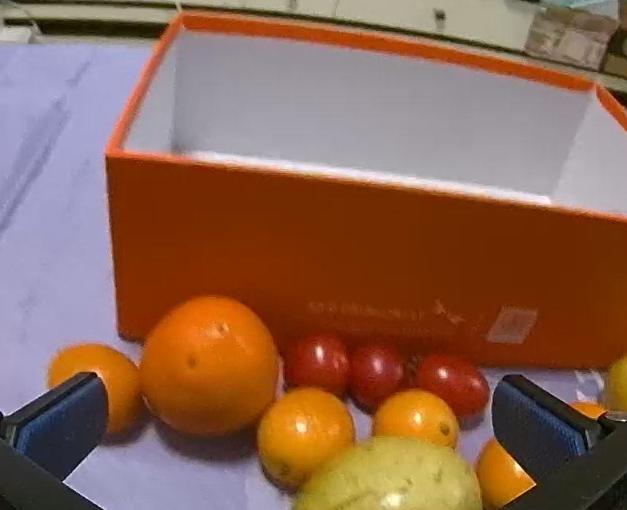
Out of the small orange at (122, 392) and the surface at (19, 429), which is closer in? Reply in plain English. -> The surface at (19, 429) is nearer the lens.
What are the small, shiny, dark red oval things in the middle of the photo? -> They look like grapes or small tomatoes.
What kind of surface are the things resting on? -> They are resting on a pale purple surface that looks like a cloth-covered table.
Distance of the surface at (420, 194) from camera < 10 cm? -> No.
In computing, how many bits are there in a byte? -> Eight bits
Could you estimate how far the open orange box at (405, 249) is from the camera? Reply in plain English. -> Its depth is about 24.4 cm.
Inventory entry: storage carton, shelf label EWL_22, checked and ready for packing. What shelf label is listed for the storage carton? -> The shelf label listed is EWL_22.
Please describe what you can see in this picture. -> An open box, orange outside and white inside, stands on a pale purple surface. In front of it are several round orange fruits, some small red ones and a larger yellow-green one. Two dark gripper fingers reach in from the lower corners.
